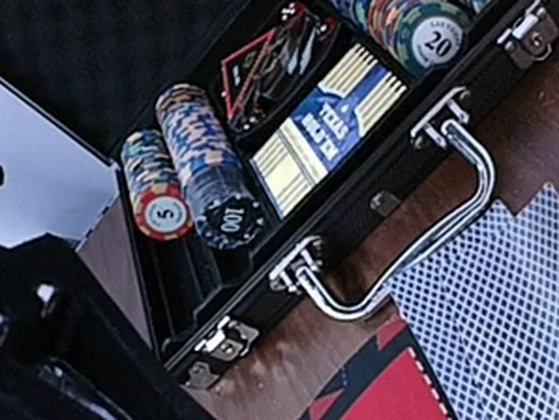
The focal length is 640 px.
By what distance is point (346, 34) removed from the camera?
0.36 metres

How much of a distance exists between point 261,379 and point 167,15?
274 mm

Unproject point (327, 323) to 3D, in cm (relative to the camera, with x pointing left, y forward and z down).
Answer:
(-2.3, 30.3, 5.4)

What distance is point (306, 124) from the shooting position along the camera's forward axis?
0.34 meters

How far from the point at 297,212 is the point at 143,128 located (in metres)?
0.20

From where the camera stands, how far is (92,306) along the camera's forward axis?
125mm

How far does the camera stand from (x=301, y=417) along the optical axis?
11.20 inches

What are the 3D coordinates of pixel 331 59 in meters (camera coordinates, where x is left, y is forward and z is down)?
(-0.031, 0.363, -0.087)

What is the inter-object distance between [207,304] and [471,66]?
0.17 meters

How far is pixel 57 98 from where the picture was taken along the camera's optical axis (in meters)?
0.47

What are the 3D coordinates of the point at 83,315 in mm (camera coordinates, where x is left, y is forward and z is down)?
(40, 125, 21)

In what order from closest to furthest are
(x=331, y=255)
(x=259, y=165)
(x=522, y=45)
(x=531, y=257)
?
(x=531, y=257)
(x=522, y=45)
(x=331, y=255)
(x=259, y=165)

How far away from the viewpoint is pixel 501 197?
262 mm

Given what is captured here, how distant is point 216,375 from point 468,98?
0.20 meters

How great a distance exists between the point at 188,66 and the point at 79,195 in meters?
0.23

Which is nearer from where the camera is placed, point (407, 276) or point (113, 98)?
point (407, 276)

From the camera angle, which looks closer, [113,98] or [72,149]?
[113,98]

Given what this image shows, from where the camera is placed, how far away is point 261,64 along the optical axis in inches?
15.30

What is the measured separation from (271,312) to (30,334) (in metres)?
0.22

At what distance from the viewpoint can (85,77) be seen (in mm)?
465

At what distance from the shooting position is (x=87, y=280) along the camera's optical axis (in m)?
0.13

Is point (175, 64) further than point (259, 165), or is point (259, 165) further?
point (175, 64)

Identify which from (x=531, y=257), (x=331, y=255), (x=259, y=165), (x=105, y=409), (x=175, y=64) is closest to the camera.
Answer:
(x=105, y=409)
